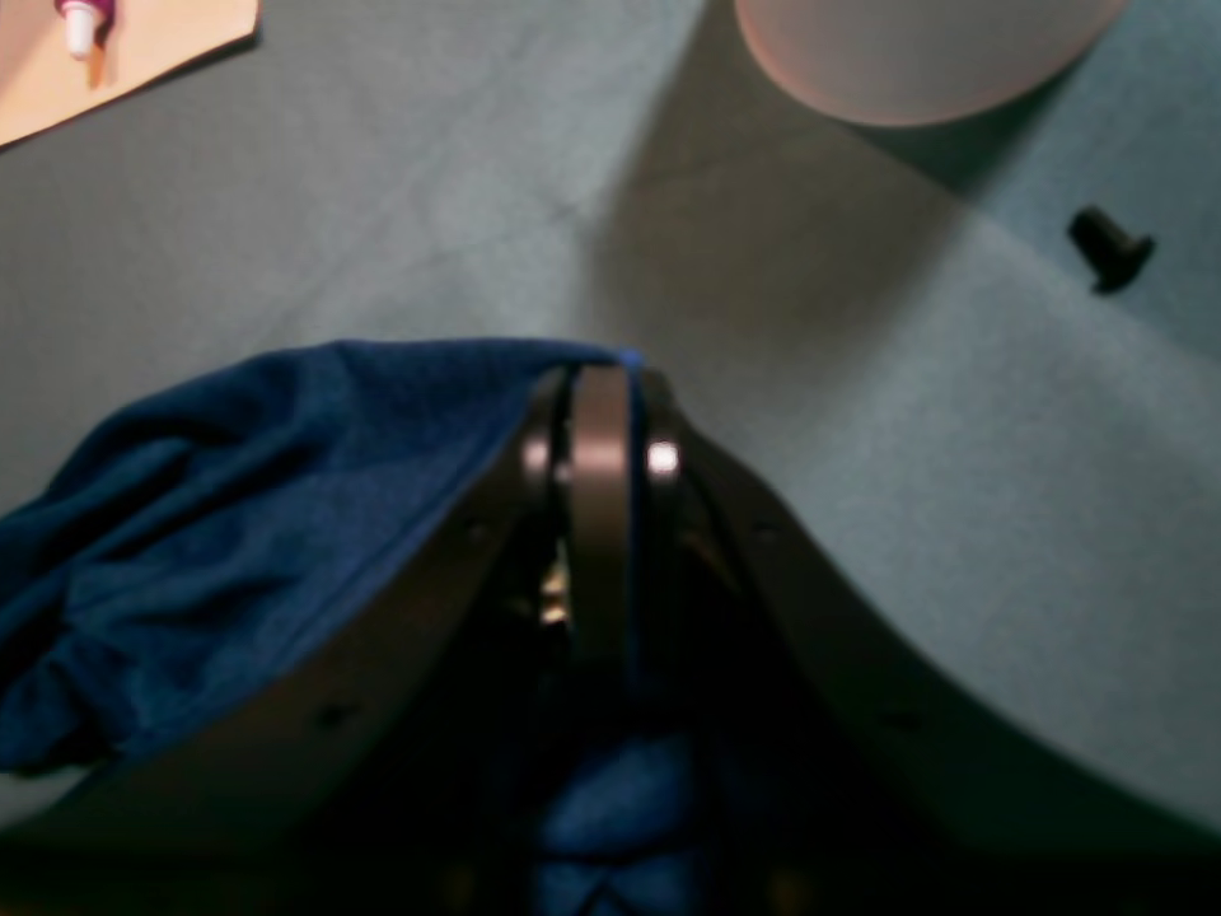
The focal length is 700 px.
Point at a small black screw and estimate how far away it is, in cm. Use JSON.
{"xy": [1113, 252], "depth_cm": 13.6}
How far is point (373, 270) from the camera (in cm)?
18.9
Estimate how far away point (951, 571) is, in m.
0.14
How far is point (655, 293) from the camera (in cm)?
16.4
